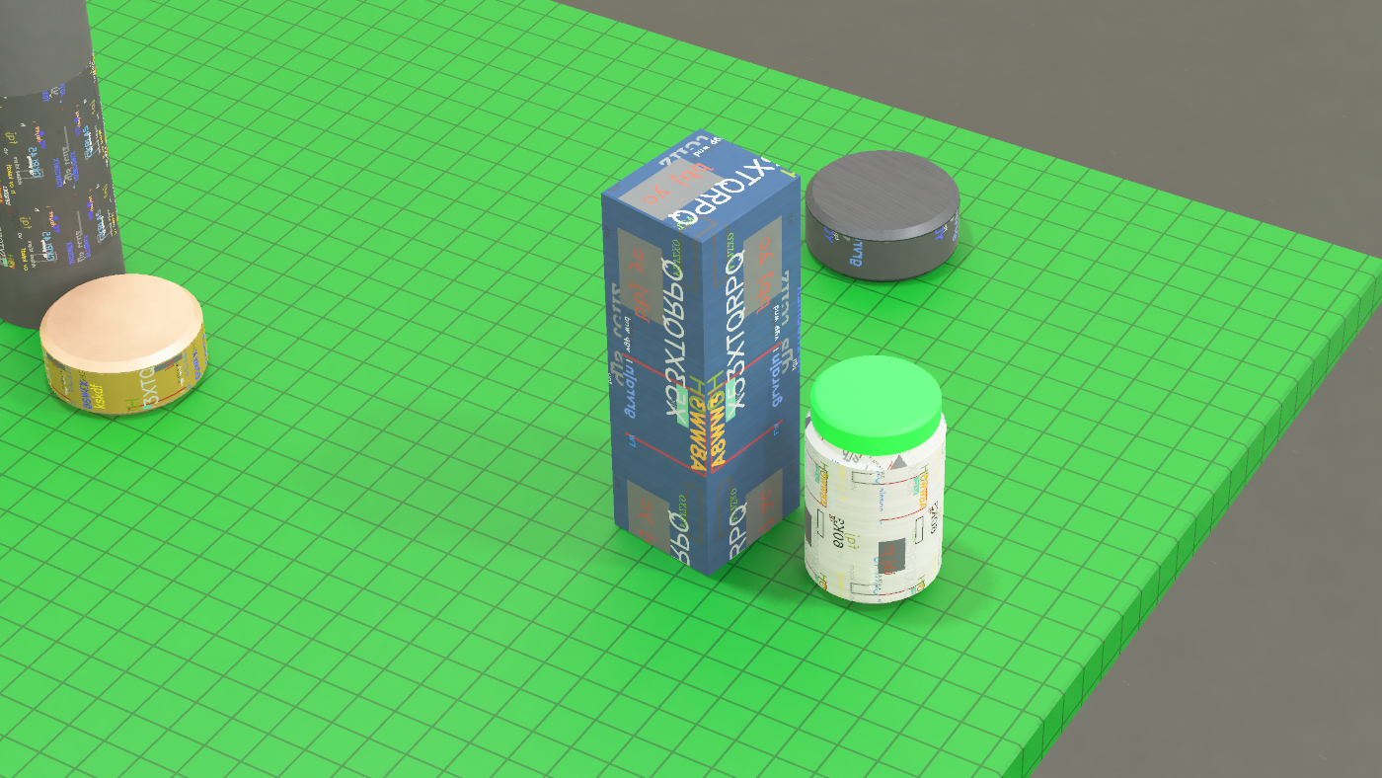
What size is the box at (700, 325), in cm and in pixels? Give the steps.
Physical span ≈ 22.0 cm
Opposite edges: (700, 128), (700, 572)
Apparent span = 572 − 128 = 444 px
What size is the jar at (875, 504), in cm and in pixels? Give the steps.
Physical span ≈ 12.0 cm
Opposite edges: (875, 355), (875, 603)
Apparent span = 603 − 355 = 248 px
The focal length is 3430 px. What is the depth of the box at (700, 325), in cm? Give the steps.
Distance = focal length × physical span ÷ apparent span = 3430 × 22.0 ÷ 444 = 170.0 cm
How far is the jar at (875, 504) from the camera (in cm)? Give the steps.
Distance = focal length × physical span ÷ apparent span = 3430 × 12.0 ÷ 248 = 166.0 cm
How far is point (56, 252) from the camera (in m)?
1.817
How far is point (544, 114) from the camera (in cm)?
200.5
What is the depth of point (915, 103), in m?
3.632
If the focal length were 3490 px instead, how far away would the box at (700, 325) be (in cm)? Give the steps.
Distance = focal length × physical span ÷ apparent span = 3490 × 22.0 ÷ 444 = 172.9 cm
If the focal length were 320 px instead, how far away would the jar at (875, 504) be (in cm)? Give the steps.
Distance = focal length × physical span ÷ apparent span = 320 × 12.0 ÷ 248 = 15.5 cm
